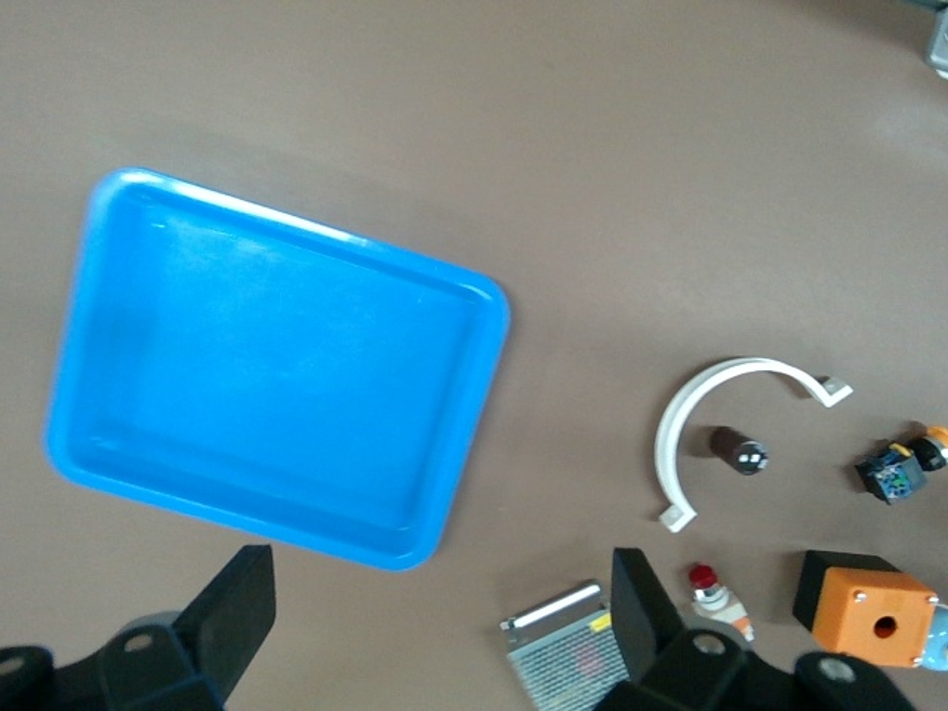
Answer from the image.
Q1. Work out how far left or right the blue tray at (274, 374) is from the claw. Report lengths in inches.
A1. left by 6.5

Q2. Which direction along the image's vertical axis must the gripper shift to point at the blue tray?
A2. up

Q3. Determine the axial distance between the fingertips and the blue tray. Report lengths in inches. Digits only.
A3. 12.9

